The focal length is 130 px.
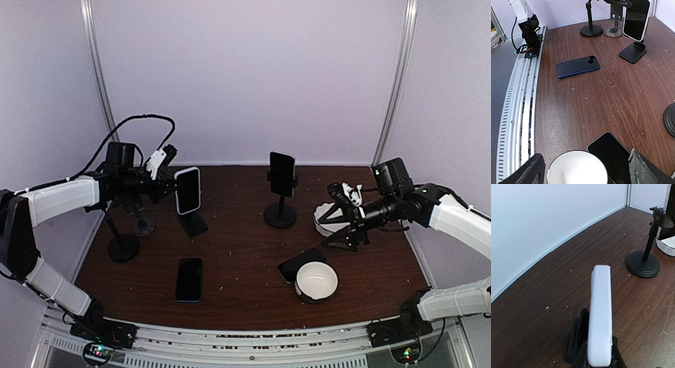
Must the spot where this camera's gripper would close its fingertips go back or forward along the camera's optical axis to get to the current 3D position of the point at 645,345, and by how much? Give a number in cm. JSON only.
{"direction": "forward", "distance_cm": 14.6}

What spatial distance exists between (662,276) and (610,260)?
17.7 centimetres

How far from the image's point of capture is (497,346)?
27.1cm

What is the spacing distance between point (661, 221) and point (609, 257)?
0.232 meters

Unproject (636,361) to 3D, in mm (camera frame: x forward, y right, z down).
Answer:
(219, 111, 186)

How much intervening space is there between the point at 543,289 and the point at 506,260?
0.171 meters

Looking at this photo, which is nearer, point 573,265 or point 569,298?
point 569,298

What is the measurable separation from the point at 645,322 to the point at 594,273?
10.15 inches

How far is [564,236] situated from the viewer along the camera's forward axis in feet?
1.747

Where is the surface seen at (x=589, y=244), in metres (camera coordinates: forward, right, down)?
(0.483, 0.023, -0.120)

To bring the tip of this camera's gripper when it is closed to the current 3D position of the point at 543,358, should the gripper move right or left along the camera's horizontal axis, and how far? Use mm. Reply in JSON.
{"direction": "left", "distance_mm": 108}

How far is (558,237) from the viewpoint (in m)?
0.514

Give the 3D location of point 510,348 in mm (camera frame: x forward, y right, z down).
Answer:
(267, -196, 185)

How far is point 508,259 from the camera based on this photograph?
394 millimetres

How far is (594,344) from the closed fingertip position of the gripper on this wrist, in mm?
40

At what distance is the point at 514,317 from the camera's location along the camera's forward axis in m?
0.324

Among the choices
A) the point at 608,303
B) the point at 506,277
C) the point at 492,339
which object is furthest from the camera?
the point at 506,277

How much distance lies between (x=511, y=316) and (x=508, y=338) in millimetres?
64

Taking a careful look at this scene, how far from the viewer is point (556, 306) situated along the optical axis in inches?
13.10

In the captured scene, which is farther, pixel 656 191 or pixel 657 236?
pixel 656 191

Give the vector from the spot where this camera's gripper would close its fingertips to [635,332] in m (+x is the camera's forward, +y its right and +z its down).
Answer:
(0.170, 0.108, 0.076)

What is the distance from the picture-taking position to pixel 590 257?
434 millimetres

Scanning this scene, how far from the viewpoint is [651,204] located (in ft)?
2.098

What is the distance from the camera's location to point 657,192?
557mm

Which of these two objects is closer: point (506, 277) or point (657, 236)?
point (657, 236)

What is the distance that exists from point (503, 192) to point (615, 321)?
46.4cm

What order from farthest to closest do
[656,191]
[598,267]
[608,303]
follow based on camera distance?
[656,191] → [598,267] → [608,303]
